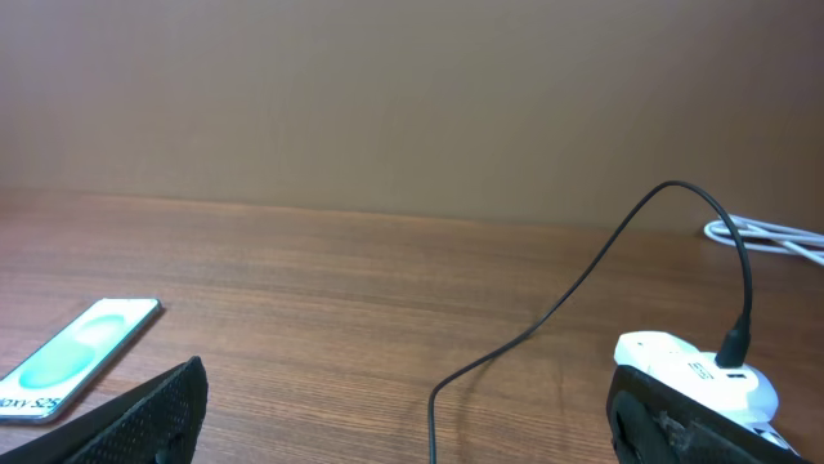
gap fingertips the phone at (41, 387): 14.6 inches
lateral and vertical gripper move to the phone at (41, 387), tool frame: 11.2 inches left; 6.7 inches down
